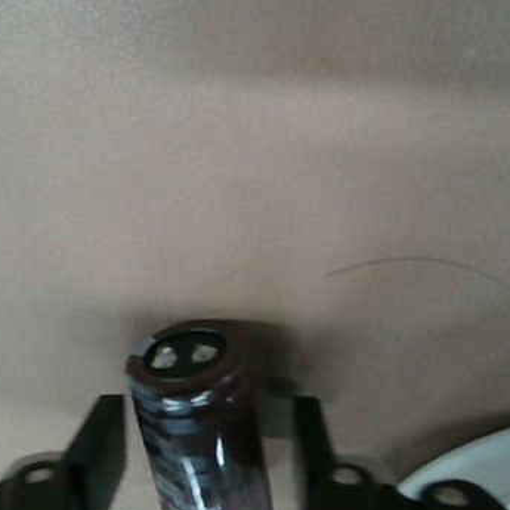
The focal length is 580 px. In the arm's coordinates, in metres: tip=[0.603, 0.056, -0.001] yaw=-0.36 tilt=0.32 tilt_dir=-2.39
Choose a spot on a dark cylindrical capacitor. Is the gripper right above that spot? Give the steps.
Dark cylindrical capacitor: pixel (200, 453)
Where the gripper would land: (206, 446)
Gap right in the image ~ 0.004 m
Gap up in the image ~ 0.018 m
Image right, in the arm's axes = (cos(yaw), sin(yaw)) = (cos(-0.36), sin(-0.36)) = (0.936, -0.352)
Image up, in the arm's axes = (-sin(yaw), cos(yaw)) = (0.352, 0.936)
Move = gap right * image right + gap up * image up = 0.004 * (0.936, -0.352) + 0.018 * (0.352, 0.936) = (0.010, 0.015) m
Goal = tip + move = (0.603, 0.056) + (0.010, 0.015) = (0.613, 0.071) m
Distance to move = sqrt(0.010**2 + 0.015**2) = 0.018 m
Lined up (within 0.02 m)? 0.018 < 0.02, so yes
